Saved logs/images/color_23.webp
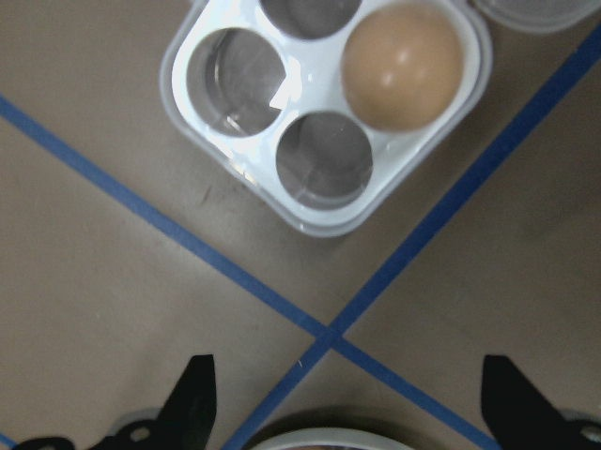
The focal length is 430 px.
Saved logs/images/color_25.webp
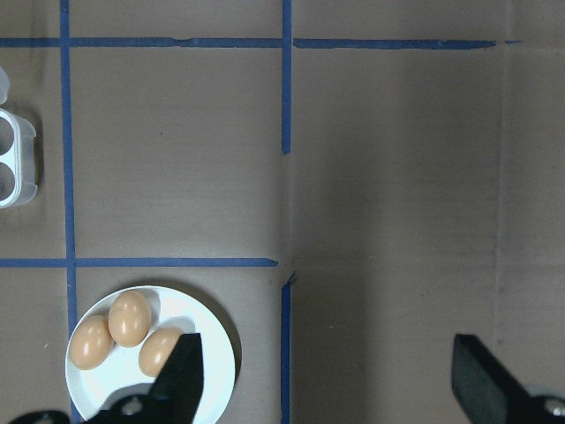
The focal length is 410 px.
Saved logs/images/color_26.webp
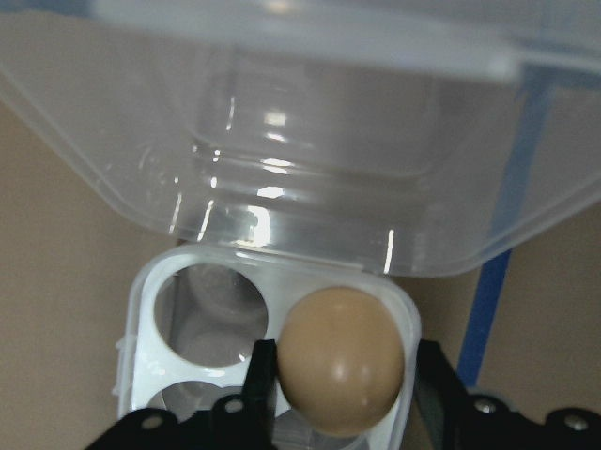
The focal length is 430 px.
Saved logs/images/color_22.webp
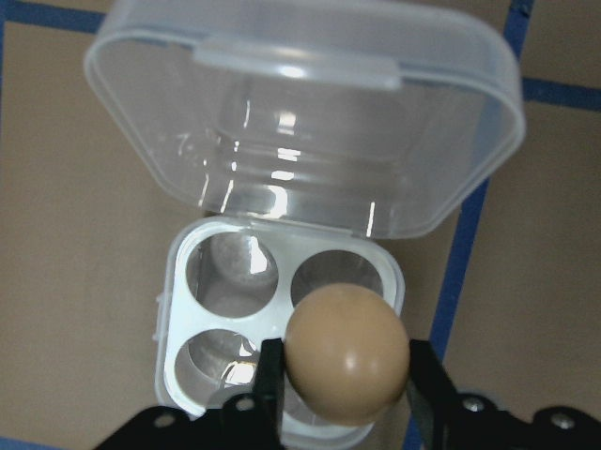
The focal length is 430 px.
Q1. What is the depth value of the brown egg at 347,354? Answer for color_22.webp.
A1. About 127 mm

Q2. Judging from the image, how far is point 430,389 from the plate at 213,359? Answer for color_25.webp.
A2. About 249 mm

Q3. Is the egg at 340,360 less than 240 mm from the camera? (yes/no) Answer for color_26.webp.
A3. Yes

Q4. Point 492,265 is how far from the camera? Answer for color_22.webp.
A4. About 217 mm

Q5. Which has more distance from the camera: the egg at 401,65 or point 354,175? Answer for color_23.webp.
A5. Point 354,175

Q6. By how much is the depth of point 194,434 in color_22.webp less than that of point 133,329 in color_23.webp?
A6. 169 mm

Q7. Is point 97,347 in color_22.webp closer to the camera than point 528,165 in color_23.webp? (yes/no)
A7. No

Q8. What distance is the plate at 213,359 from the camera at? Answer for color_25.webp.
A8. About 457 mm

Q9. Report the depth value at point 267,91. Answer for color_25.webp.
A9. About 445 mm

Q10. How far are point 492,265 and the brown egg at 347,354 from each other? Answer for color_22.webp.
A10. About 123 mm

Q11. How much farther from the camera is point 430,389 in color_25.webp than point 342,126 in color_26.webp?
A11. 297 mm

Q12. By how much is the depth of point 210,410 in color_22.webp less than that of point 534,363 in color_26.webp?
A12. 79 mm

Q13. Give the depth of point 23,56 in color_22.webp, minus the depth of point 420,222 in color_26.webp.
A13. 30 mm

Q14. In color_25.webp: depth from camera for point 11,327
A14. About 461 mm

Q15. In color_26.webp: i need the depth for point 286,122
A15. About 169 mm

